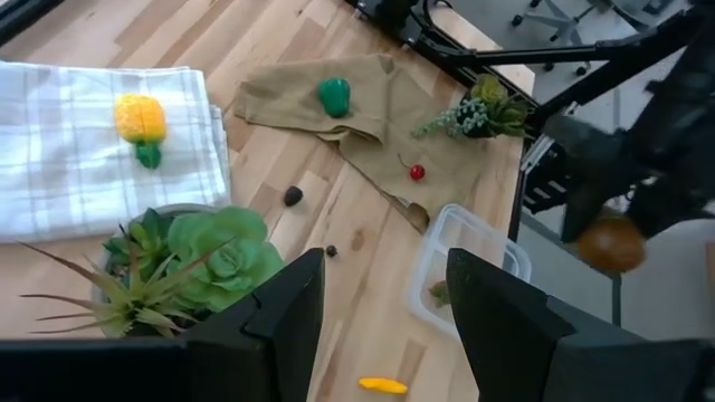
<question>Suppose the dark round berry at (294, 193) is slid to the right in the camera's view while the gripper stays still. Relative to the gripper, is the dark round berry at (294, 193) moving away from it or toward it?
(A) toward it
(B) away from it</question>
<answer>(A)</answer>
<question>If the image were displayed upside down on a monitor, which of the potted succulent at (190, 258) or the dark round berry at (294, 193) would a viewer see further up the screen?
(A) the potted succulent
(B) the dark round berry</question>
<answer>(A)</answer>
<question>Which direction, right or left, would you tug the white cloth at (78, 185) to get it farther from the middle of the image?
(A) right
(B) left</question>
<answer>(B)</answer>
<question>If a tool sits on the right side of the potted succulent at (190, 258) in the camera's view and pushes it sideways, will the potted succulent at (190, 258) move away from the gripper?
(A) no
(B) yes</question>
<answer>(B)</answer>
